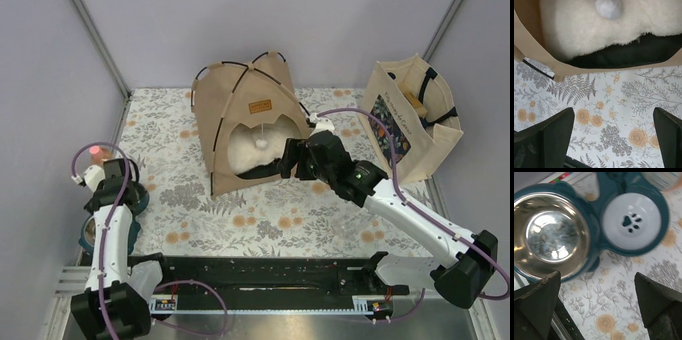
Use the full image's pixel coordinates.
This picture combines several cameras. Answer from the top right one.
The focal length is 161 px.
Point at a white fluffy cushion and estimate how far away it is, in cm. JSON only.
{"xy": [654, 20], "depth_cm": 26.9}
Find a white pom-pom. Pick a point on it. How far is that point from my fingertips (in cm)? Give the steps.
Where the fingertips would meet: pixel (612, 112), depth ≈ 14.9 cm
White pom-pom: pixel (609, 6), depth ≈ 23.2 cm
Forward = object depth − fingertip depth = 23.2 − 14.9 = 8.3 cm
Right of the fingertips ≈ -0.6 cm
Down from the fingertips ≈ -14.3 cm
Distance = √(forward² + right² + down²) = √(8.3² + (-0.6)² + (-14.3)²) = 16.5 cm
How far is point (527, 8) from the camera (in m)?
0.289
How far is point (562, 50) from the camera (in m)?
0.339
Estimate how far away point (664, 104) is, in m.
0.335
